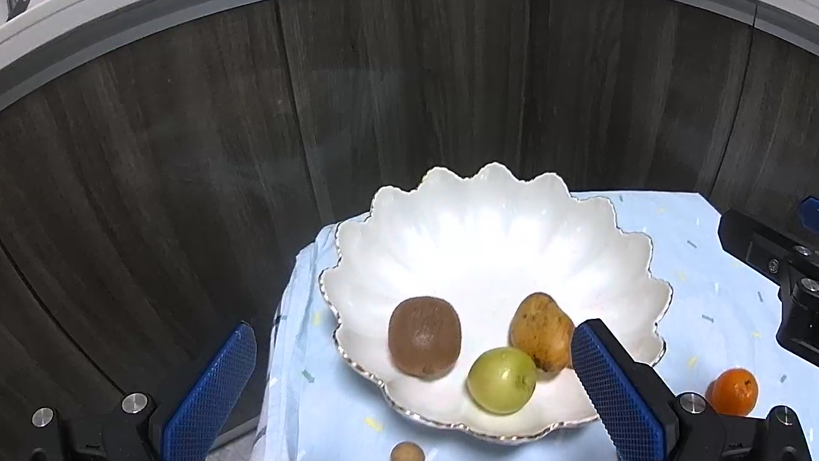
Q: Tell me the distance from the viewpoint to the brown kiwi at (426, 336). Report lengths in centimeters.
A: It's 25.9 cm away.
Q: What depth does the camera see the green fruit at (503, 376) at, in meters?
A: I'd say 0.235 m.
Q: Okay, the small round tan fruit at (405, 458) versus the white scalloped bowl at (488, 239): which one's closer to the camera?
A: That's the small round tan fruit.
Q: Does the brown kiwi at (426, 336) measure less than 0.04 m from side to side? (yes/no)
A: no
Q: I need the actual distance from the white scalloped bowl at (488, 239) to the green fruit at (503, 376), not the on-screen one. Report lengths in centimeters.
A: roughly 18.1 cm
